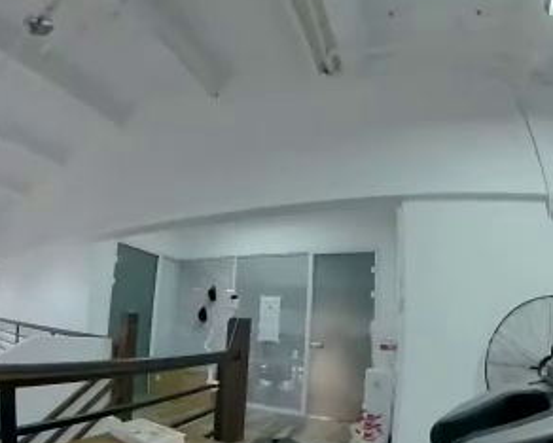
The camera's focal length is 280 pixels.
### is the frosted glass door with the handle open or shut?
it looks shut.

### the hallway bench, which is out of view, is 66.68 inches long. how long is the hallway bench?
66.68 inches

### The fan seen at (535, 341) from pixel (16, 222), distance?
about 7.5 meters

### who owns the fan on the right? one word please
unknown

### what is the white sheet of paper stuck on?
it's on the glass partition.

